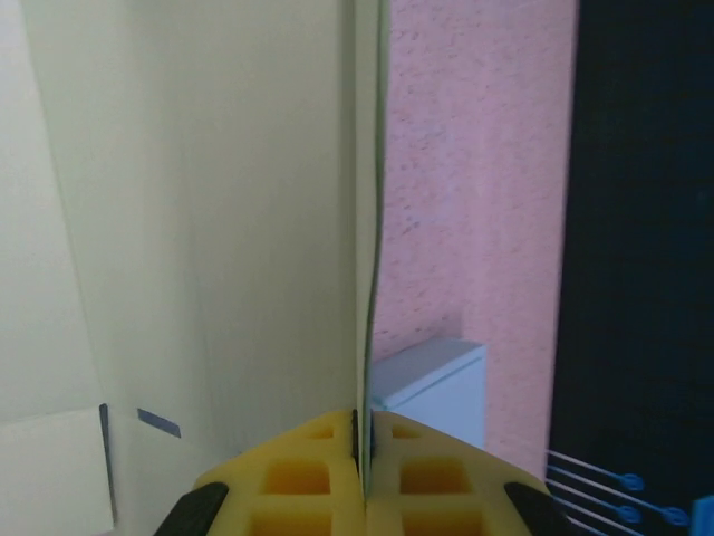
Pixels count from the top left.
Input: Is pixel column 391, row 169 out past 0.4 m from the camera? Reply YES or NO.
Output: NO.
